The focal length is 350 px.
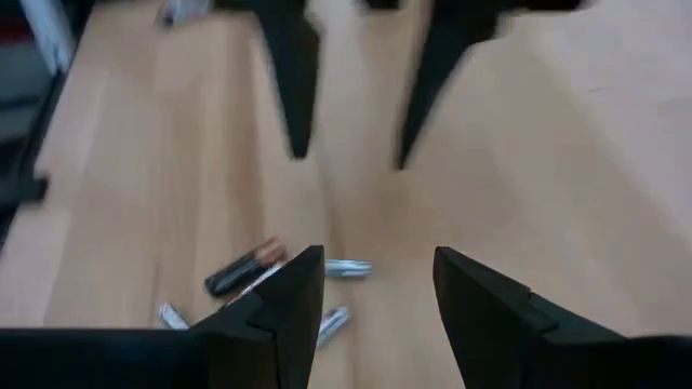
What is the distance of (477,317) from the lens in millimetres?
78

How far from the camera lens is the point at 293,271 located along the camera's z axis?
84 millimetres

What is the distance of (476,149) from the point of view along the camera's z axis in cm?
23.9

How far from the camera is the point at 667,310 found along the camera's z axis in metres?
0.175

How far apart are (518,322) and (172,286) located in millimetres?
205

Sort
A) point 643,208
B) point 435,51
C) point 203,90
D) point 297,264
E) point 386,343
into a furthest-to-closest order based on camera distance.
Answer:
point 203,90 → point 643,208 → point 386,343 → point 435,51 → point 297,264

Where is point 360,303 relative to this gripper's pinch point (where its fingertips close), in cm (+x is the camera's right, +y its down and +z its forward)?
(-0.4, 4.1, 8.5)

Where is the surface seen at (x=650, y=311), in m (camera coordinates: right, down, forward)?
(0.153, 0.059, 0.176)

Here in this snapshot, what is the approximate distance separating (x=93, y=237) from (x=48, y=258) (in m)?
0.031

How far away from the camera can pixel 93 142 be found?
28.5cm

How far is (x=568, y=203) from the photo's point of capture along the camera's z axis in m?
0.211

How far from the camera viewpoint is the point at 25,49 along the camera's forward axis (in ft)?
1.207

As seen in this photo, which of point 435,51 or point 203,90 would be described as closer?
point 435,51

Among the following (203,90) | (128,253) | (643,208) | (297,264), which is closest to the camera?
(297,264)

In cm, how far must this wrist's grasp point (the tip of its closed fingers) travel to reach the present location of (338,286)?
9.9

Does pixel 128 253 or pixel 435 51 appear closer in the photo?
pixel 435 51

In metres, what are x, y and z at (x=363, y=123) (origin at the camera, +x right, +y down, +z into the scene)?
(0.012, -0.054, 0.263)

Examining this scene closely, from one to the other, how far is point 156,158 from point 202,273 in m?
0.111

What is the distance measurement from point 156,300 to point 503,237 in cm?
21.0

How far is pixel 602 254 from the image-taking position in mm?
193

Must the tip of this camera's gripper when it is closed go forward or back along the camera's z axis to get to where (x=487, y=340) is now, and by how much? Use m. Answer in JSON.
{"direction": "back", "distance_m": 0.036}

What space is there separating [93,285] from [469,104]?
284 mm

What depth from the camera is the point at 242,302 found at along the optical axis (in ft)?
0.222

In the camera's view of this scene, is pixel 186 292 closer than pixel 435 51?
No

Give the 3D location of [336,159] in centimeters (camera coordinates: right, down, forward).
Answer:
(-0.8, -2.6, 24.8)

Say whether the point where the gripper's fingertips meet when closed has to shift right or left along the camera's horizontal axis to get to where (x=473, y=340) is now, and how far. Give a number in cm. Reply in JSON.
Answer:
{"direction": "right", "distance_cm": 1.8}

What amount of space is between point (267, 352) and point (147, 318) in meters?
0.188
